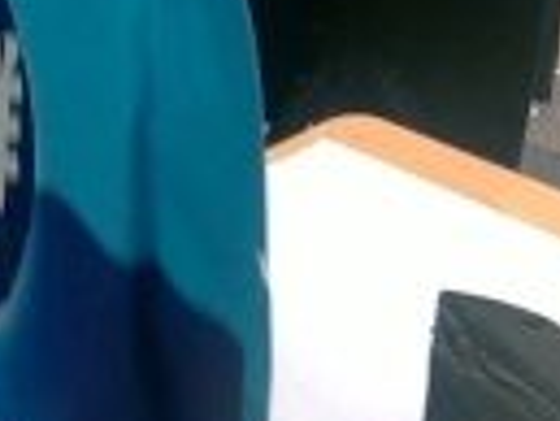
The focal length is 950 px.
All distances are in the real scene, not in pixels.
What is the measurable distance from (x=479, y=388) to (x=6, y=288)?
0.252 ft

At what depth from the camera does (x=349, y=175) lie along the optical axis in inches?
20.76

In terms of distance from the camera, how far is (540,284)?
0.439 meters

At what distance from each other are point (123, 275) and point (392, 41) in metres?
1.410

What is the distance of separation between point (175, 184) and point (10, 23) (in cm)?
3.3

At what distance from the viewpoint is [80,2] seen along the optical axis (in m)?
0.123

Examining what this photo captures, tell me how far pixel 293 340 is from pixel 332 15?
1.152 meters

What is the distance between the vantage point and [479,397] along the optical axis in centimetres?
9.2

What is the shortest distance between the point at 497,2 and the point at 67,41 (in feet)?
4.334

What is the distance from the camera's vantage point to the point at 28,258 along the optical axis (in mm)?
136

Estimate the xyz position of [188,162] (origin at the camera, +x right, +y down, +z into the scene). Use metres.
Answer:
(-0.012, -0.006, 0.123)

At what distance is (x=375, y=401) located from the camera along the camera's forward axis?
0.377m

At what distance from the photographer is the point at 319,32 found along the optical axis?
4.964 feet

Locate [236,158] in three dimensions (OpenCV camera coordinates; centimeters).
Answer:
(-0.6, -0.6, 12.1)

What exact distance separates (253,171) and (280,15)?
139.5 cm

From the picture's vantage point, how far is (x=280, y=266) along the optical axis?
0.457 metres

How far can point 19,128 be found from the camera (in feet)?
0.436

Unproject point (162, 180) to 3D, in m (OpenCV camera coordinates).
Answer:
(-0.016, -0.004, 0.124)
